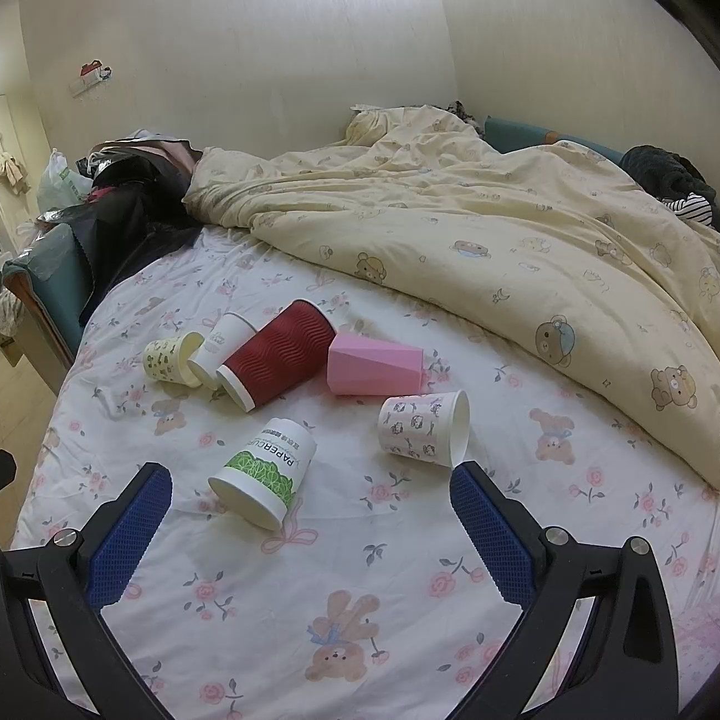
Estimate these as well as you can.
Of two statements, 'the plain white cup seen at column 219, row 346 is left of the centre' and 'the plain white cup seen at column 219, row 346 is right of the centre', which is false, the second or the first?
Answer: The second
If you widened the canvas to add room next to the pink faceted cup seen at column 374, row 363 on the side away from the cream patterned cup seen at column 169, row 360, which edge would you extend, right or left?
Answer: Right
From the camera's view, the space between the dark red ribbed cup seen at column 277, row 355 and the small white patterned cup seen at column 427, row 427 lies on which side of the small white patterned cup seen at column 427, row 427, right or left?
Answer: Left
With the camera looking straight north, which compass direction, east or west, leads from the cream patterned cup seen at column 169, row 360 toward the pink faceted cup seen at column 374, row 363?
Answer: East
